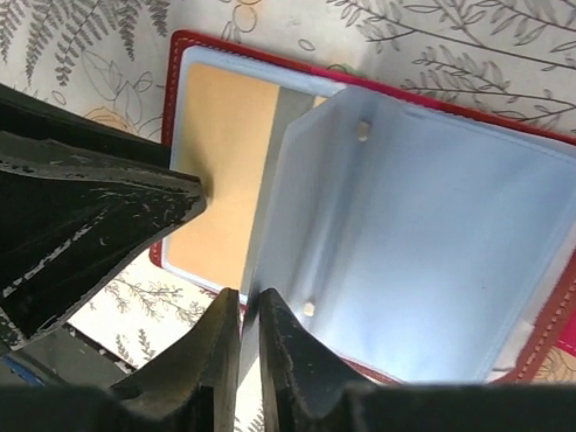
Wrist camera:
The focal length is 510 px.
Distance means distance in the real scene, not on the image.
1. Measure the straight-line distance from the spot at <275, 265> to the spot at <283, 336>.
About 5.0 cm.
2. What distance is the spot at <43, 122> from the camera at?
About 16.2 cm.
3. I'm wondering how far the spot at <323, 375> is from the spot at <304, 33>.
About 12.5 cm.
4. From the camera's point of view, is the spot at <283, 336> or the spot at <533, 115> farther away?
The spot at <533, 115>.
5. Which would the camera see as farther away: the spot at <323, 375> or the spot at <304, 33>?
The spot at <304, 33>.
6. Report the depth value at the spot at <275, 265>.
About 14.9 cm.
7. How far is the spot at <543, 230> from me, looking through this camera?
About 15.3 cm.
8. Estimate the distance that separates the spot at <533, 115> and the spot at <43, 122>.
About 15.1 cm.
